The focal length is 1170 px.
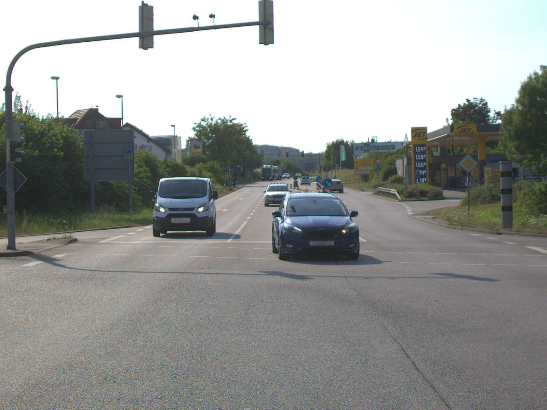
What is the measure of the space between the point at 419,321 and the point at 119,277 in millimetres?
8030

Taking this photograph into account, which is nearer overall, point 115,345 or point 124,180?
point 115,345

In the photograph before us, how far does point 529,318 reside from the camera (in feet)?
47.0

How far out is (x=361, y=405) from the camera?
27.7 ft

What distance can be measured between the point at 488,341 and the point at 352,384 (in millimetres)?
3189

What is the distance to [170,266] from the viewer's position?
2354 cm

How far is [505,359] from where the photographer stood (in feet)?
35.7

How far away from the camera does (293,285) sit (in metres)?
19.2

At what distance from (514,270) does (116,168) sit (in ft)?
125

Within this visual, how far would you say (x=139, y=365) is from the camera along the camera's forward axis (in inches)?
408

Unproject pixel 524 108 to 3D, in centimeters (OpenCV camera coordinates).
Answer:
(1496, -568, 6951)

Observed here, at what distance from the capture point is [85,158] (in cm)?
6089

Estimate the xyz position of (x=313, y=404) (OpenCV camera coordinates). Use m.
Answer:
(0.29, 1.46, 8.67)

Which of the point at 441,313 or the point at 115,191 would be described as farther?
the point at 115,191

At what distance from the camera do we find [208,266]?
76.7 ft

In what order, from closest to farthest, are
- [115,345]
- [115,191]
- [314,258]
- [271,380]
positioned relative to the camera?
[271,380], [115,345], [314,258], [115,191]

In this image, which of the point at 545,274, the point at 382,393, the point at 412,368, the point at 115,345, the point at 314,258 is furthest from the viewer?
the point at 314,258

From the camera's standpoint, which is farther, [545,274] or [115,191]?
[115,191]

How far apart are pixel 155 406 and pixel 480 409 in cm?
234

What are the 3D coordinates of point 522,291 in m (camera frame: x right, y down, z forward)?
(3.81, 1.32, 17.92)

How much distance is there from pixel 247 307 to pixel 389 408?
24.1 ft

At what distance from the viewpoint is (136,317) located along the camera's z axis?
14.2 meters

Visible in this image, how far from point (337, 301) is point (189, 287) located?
3.15m
